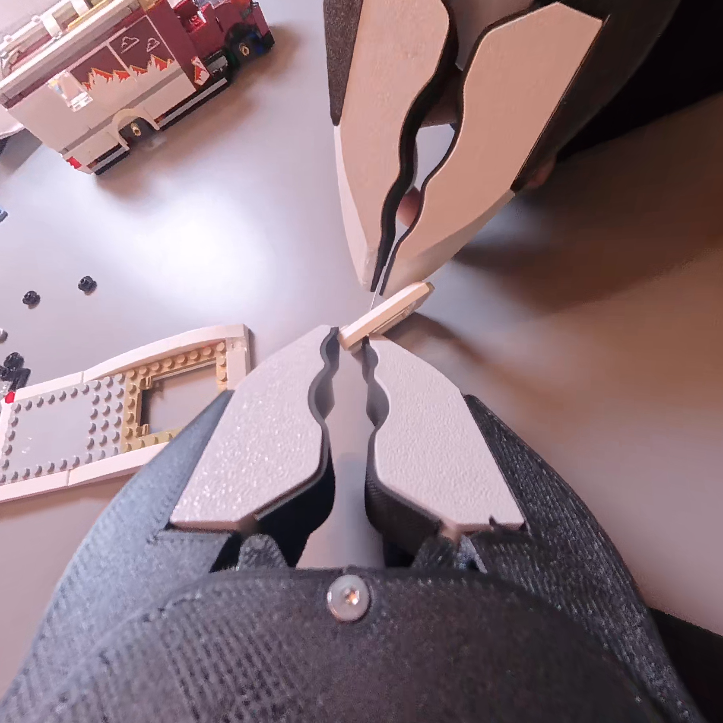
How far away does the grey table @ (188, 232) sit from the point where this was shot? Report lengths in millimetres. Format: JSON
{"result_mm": 225}
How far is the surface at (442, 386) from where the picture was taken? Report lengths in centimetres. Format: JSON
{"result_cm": 10}
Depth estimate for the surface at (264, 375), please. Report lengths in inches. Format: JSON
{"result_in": 4}
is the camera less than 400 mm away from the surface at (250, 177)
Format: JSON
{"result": true}
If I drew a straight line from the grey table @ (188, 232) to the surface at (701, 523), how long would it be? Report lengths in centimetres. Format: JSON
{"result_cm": 29}
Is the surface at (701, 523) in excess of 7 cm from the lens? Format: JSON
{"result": true}
